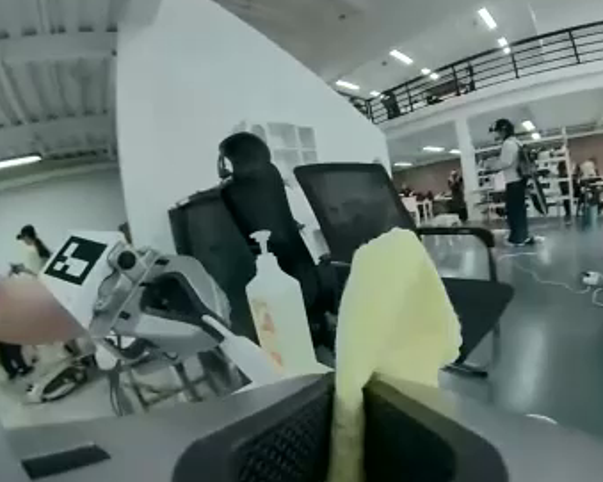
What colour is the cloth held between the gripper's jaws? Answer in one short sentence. The cloth is pale yellow.
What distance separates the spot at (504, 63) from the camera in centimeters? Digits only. 391
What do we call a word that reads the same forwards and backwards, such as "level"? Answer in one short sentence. It is called a palindrome.
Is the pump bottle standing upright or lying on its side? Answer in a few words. Standing upright
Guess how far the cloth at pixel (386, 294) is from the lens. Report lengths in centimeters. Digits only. 10
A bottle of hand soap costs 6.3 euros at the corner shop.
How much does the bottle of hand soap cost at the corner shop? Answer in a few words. 6.3 euros
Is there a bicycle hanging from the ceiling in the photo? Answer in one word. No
